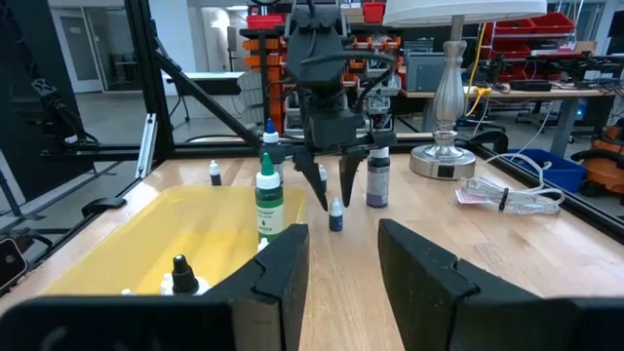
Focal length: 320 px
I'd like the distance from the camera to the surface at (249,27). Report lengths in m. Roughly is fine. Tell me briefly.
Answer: Somewhere near 2.4 metres.
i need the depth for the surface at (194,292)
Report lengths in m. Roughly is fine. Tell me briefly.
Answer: About 0.2 metres.
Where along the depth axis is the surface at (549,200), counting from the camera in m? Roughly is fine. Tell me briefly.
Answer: Estimated at 0.5 metres.
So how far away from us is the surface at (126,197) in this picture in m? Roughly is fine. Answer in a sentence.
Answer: The camera is 0.5 metres from the surface at (126,197).
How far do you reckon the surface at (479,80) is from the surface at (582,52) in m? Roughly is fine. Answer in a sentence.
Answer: I'd say 1.5 metres.
